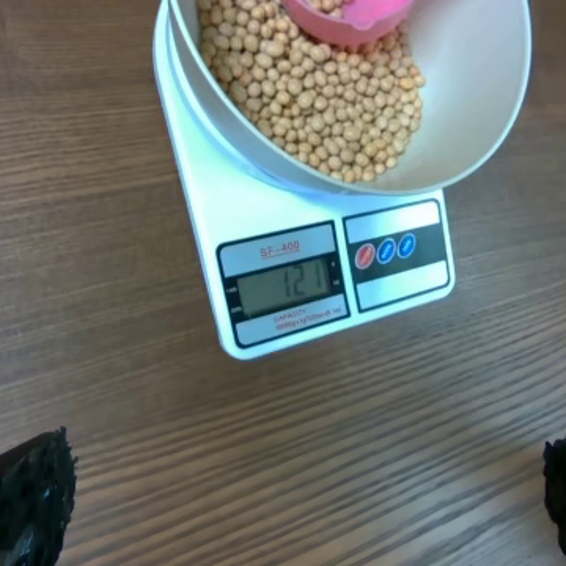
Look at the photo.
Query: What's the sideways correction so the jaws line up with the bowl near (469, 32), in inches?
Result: Close to 3.0in to the right.
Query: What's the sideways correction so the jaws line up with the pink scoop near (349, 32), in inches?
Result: Close to 0.5in to the right.
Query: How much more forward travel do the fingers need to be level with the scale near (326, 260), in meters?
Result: Looks like 0.186m.
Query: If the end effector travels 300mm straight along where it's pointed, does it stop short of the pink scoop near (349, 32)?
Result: No
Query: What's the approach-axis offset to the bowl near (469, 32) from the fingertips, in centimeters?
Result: Roughly 21.9cm ahead of the tips.
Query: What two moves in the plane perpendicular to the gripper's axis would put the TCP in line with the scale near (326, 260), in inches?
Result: The gripper should go 0.1in to the right and 1.5in down.
